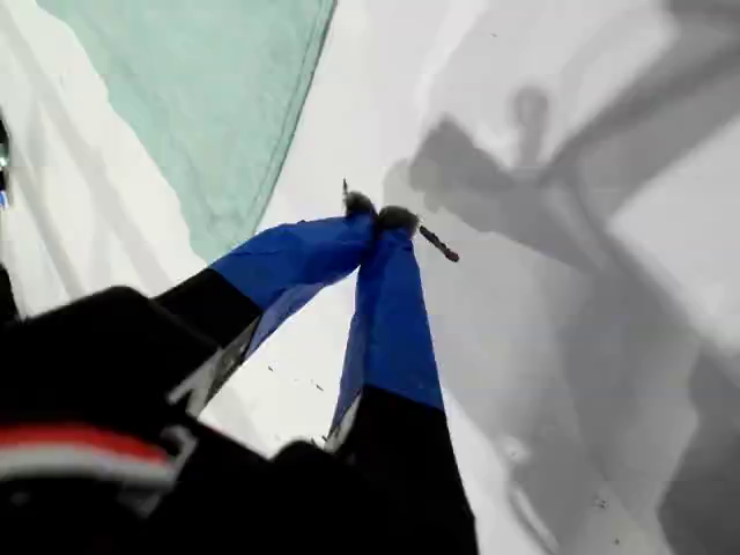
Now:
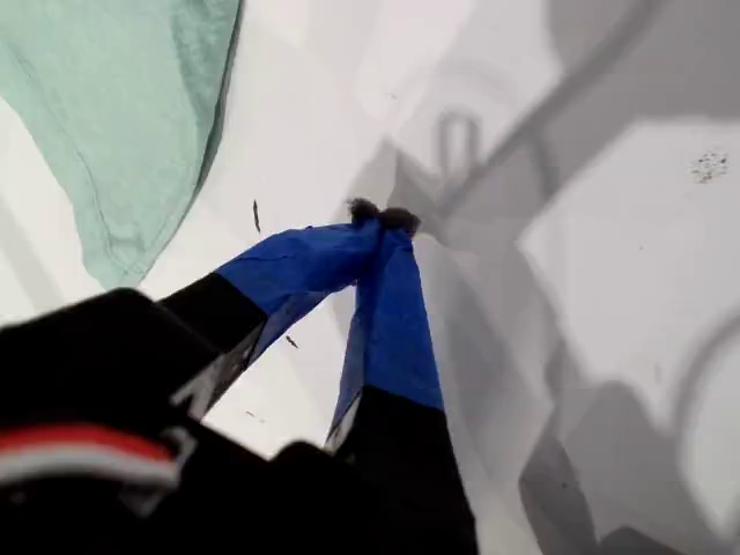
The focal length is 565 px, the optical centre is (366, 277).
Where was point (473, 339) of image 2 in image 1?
[581, 319]
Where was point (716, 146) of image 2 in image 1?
out of view
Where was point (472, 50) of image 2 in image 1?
out of view
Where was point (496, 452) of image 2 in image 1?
[621, 459]
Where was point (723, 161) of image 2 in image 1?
out of view
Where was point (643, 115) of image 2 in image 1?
out of view
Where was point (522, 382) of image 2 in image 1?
[649, 369]
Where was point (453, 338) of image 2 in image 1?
[555, 319]
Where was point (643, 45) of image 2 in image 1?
out of view
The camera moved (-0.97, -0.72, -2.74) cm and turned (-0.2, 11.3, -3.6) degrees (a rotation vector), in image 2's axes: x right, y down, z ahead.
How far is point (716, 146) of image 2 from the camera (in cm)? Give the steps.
Same point in image 1: out of view, so can't triangulate
Depth ~ 13.2 cm
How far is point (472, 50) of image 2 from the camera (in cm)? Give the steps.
Same point in image 1: out of view, so can't triangulate
Depth ~ 15.9 cm
